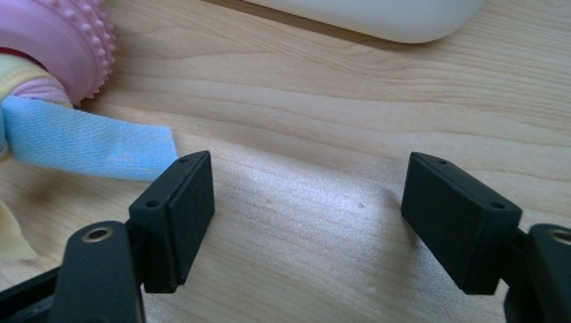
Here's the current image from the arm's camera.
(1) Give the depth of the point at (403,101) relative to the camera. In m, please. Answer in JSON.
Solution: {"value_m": 0.127}
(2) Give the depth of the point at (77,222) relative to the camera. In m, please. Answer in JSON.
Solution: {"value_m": 0.102}
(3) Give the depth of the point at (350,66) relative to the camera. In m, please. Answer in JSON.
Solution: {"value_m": 0.137}
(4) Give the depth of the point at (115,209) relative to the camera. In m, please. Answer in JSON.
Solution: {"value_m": 0.104}
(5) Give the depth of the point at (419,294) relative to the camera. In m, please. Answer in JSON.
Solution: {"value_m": 0.089}
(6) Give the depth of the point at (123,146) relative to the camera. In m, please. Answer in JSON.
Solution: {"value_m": 0.100}
